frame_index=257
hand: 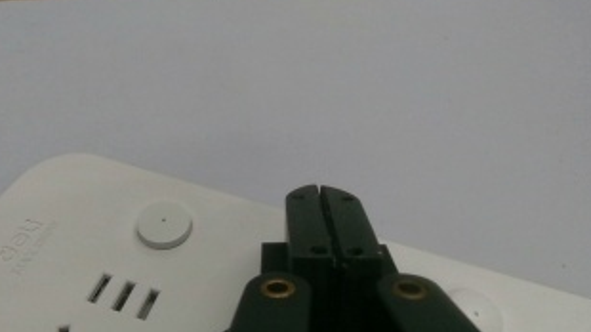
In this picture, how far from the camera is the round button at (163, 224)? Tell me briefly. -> About 4.3 in from the camera.
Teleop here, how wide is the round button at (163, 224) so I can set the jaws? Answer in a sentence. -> My estimate is 0.6 in.
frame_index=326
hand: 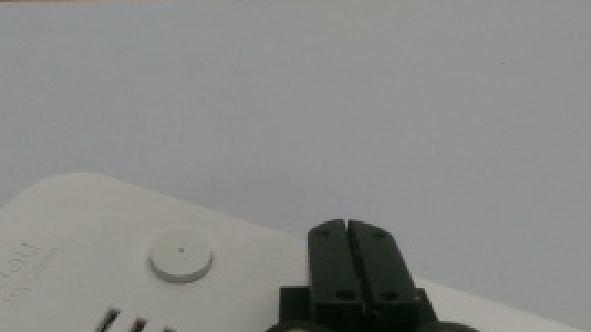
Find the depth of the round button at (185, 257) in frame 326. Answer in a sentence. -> I'd estimate 4.3 in.
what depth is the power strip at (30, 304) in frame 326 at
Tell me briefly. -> Roughly 3.9 in.
